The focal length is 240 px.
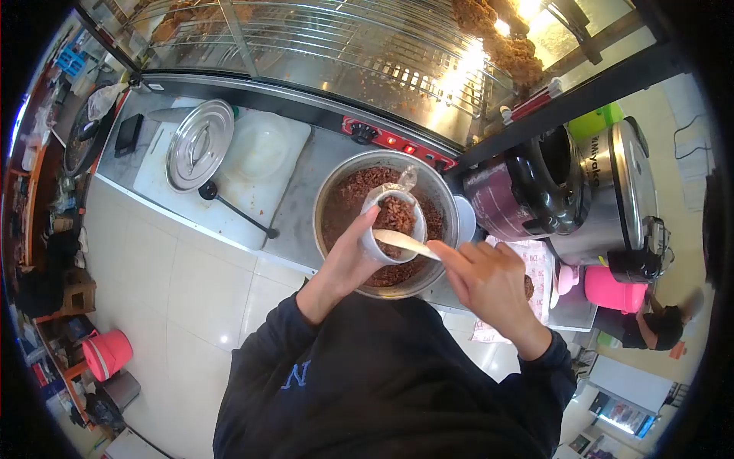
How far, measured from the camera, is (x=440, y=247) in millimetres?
257

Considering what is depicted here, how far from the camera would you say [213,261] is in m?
1.189

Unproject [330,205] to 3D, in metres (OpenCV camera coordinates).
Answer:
(-0.055, -0.040, 0.416)

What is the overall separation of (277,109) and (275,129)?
5.6 centimetres

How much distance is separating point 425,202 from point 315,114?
0.297m

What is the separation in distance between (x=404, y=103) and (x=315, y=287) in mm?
344

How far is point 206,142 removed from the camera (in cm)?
42.4

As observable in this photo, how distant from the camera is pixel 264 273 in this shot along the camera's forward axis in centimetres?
125.7

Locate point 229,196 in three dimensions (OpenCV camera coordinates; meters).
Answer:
(-0.274, -0.064, 0.432)

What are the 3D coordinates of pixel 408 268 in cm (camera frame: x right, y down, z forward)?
(8.8, 7.8, 43.9)

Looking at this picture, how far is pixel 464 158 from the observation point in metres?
0.411

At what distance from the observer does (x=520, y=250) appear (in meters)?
0.521

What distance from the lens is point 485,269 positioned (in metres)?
0.214

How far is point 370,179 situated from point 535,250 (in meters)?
0.498

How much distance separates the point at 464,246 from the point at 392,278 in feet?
0.668

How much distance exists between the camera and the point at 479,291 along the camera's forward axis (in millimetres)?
212

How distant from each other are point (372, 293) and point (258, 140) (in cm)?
37.8

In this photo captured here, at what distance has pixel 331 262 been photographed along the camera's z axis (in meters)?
0.282
